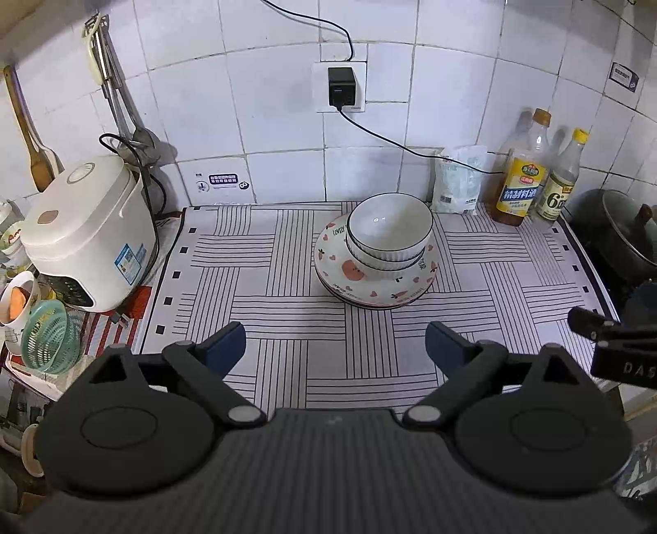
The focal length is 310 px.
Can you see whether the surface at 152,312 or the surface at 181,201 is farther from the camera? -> the surface at 181,201
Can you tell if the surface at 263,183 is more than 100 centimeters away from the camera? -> no
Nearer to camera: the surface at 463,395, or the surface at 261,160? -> the surface at 463,395
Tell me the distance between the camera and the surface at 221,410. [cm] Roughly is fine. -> ~6 centimeters
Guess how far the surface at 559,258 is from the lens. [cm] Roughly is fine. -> ~53 centimeters
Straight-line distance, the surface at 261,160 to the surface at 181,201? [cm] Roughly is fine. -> ~22 centimeters
